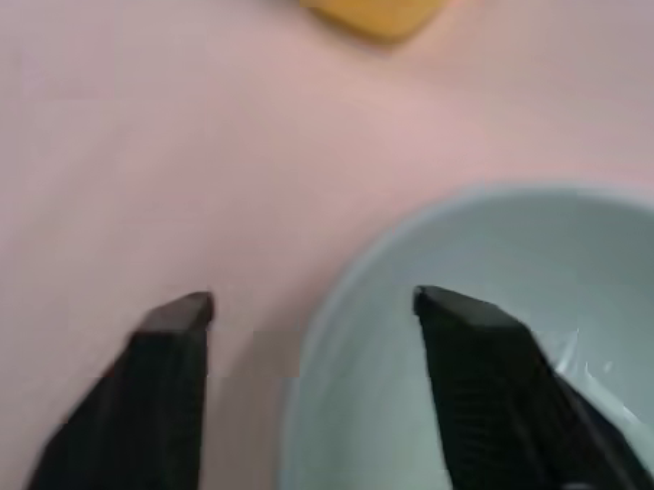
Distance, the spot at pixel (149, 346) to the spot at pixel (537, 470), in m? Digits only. 0.049
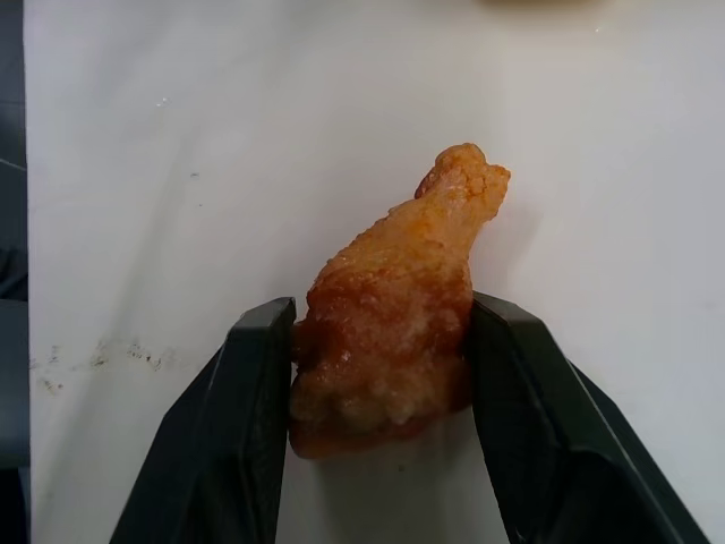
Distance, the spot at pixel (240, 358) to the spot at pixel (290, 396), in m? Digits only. 0.018
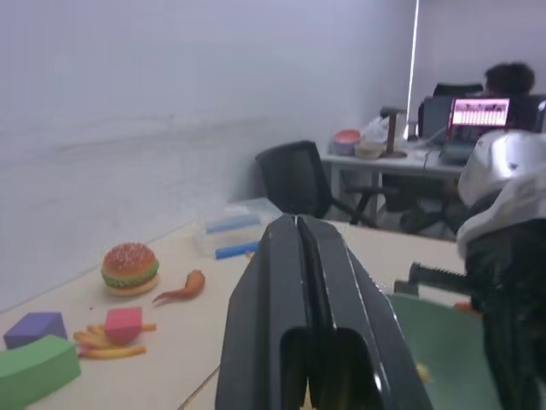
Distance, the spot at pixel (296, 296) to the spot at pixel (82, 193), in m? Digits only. 0.674
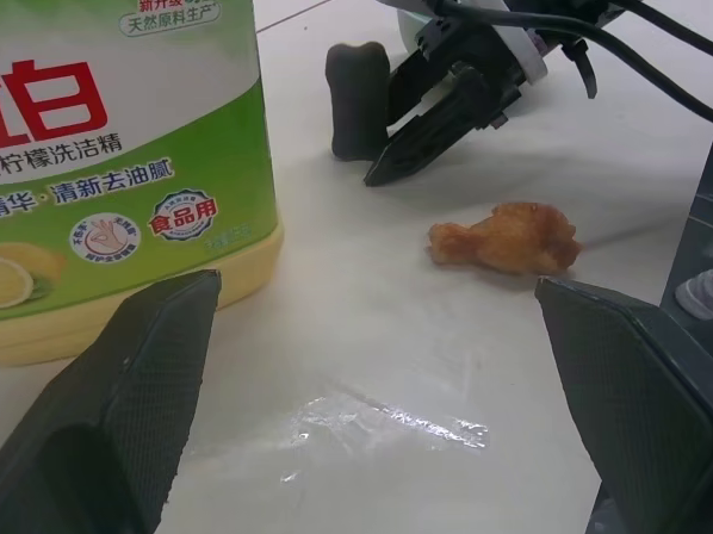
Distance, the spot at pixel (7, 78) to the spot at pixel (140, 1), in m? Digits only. 0.039
